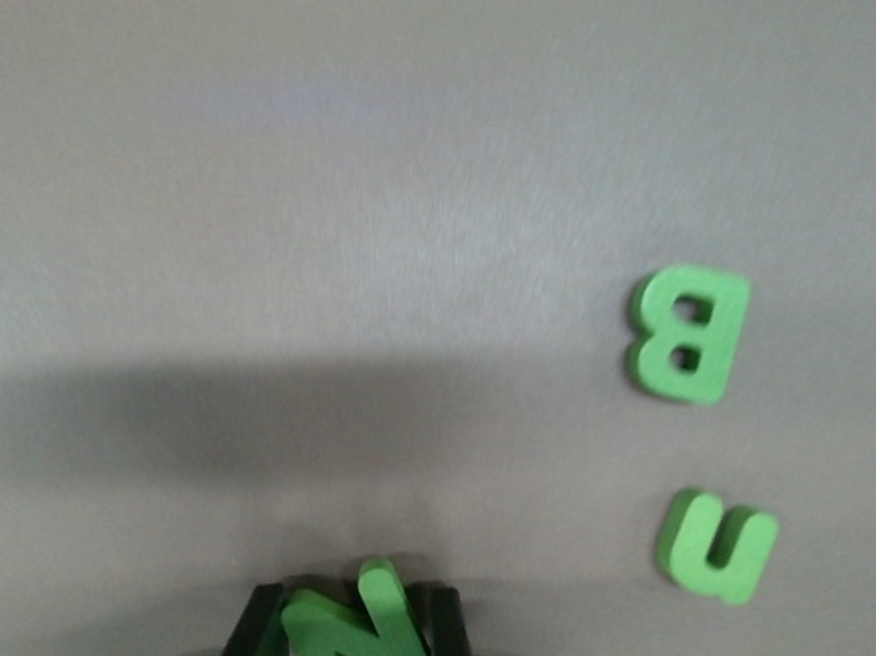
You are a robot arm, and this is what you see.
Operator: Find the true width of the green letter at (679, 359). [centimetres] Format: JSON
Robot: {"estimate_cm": 2.6}
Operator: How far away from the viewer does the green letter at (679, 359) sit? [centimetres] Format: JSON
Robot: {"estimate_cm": 16.2}
